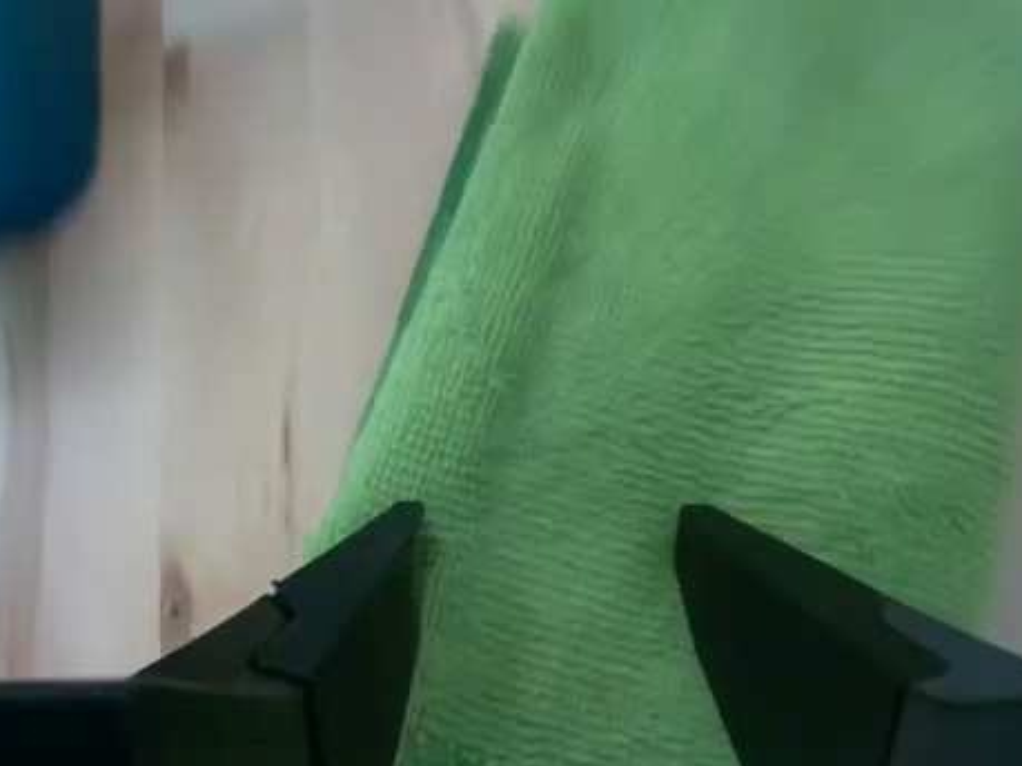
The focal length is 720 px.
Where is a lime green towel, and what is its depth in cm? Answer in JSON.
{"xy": [715, 321], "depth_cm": 11.8}
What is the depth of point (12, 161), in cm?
17.1
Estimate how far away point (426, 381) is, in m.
0.119
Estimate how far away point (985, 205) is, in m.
0.115
